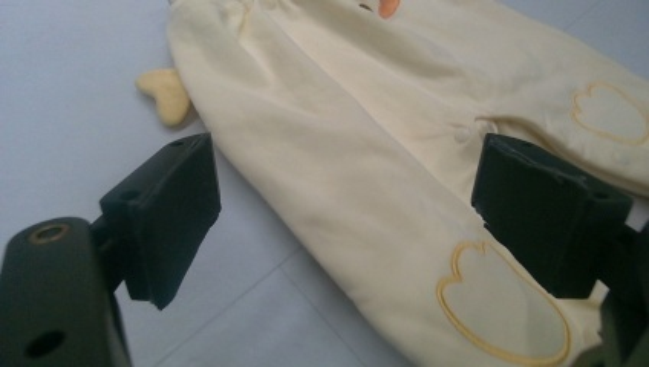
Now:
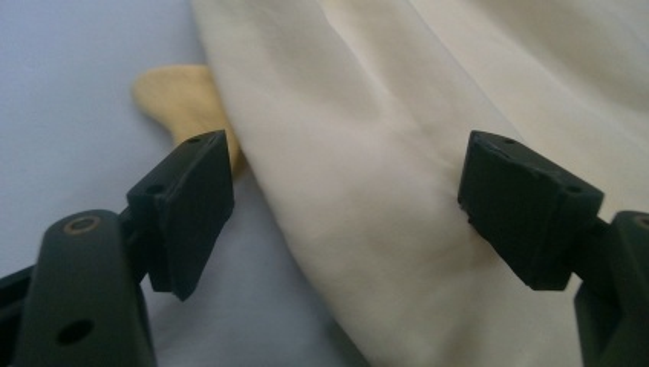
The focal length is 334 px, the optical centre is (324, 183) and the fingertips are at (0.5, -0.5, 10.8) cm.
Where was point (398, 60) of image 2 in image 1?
[281, 58]
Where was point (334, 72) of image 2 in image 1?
[244, 64]
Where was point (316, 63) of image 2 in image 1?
[234, 60]
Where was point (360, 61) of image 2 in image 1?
[260, 60]
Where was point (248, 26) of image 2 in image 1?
[199, 46]
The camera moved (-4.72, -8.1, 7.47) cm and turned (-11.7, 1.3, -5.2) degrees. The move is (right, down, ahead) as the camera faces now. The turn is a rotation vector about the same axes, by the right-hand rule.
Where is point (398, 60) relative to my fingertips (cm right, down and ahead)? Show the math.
In image 1: (281, 58)
Lens distortion: small
Without the rotation = (281, 58) rotated by (11.7, -1.3, 5.2) degrees = (284, -32)
Shift in x = 284 - 398 = -114 px
Pixels from centre = 284 - 324 = -40 px
Depth = (focal length * move right - pixels from centre * move ahead) / shift = (334 * (-4.72) - (-40) * 7.47) / (-114) = (-1576.48 - (-298.8)) / (-114) = -1277.68 / (-114) = 11.2 cm
Right of the camera = (x - centre x) * depth / focal length = (398 - 324) * 11.2 / 334 = 2.5 cm
Down from the camera = (y - centre y) * depth / focal length = (60 - 183) * 11.2 / 334 = -4.1 cm
From the fingertips = (right, down, depth) - fingertips = (2.5, -4.1, 11.2) - (0.5, -0.5, 10.8) = (2.0, -3.6, 0.4) cm
If I closed now, would that point be between the fingertips? no
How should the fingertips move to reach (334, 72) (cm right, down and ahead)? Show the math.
In image 1: (244, 64)
Lens distortion: small
Without the rotation = (244, 64) rotated by (11.7, -1.3, 5.2) degrees = (243, -29)
Shift in y = -29 - 72 = -101 px
Pixels from centre = -29 - 183 = -212 px
Depth = (focal length * move down - pixels from centre * move ahead) / shift = (334 * (-8.1) - (-212) * 7.47) / (-101) = (-2705.4 - (-1583.64)) / (-101) = -1121.76 / (-101) = 11.1 cm
Right of the camera = (x - centre x) * depth / focal length = (334 - 324) * 11.1 / 334 = 0.3 cm
Down from the camera = (y - centre y) * depth / focal length = (72 - 183) * 11.1 / 334 = -3.7 cm
From the fingertips = (right, down, depth) - fingertips = (0.3, -3.7, 11.1) - (0.5, -0.5, 10.8) = (-0.2, -3.2, 0.3) cm
If I closed now, would that point be between the fingertips? no
